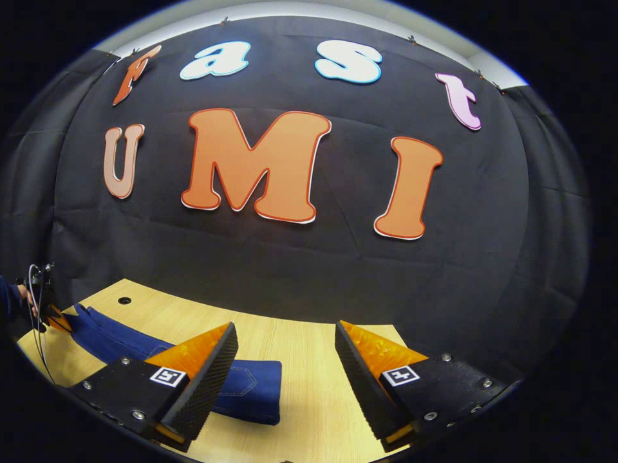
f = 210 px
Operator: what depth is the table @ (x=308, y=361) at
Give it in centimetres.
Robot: around 49.4 centimeters
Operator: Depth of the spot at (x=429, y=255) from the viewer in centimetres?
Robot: around 58.1 centimeters
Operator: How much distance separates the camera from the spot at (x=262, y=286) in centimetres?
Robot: around 62.8 centimeters
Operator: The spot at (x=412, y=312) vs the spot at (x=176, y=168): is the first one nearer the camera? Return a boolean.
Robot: false
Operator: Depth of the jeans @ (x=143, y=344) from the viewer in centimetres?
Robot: around 33.9 centimeters
